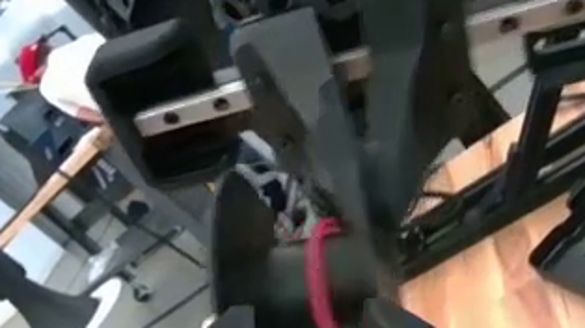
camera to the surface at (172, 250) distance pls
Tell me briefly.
From where the picture was taken, the surface at (172, 250) is about 404.4 cm away.
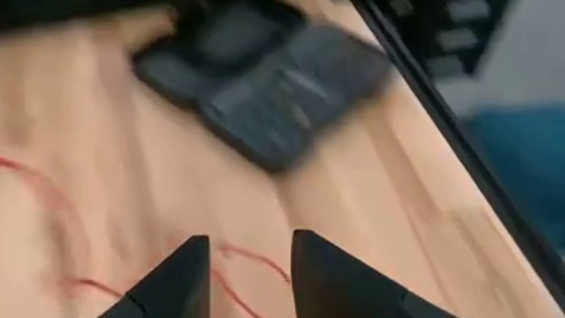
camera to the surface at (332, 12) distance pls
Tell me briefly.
From where the picture was taken, the surface at (332, 12) is about 49.0 cm away.
